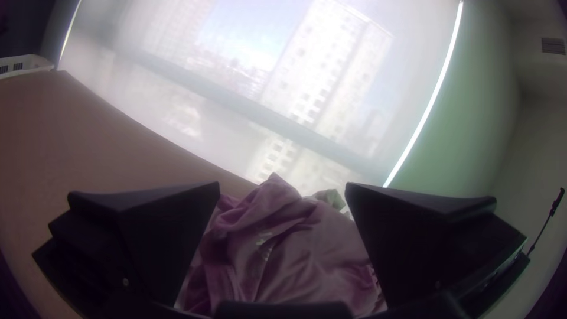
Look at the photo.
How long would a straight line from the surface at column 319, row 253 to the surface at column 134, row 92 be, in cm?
Somewhere around 84.5 cm.
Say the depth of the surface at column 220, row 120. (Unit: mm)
Depth: 685 mm.
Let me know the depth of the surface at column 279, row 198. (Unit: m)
It's 0.213 m away.
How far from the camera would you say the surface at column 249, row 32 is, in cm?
It's about 61.9 cm away.
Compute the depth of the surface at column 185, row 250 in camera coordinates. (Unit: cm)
The camera is 6.6 cm from the surface at column 185, row 250.
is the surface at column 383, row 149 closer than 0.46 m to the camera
No
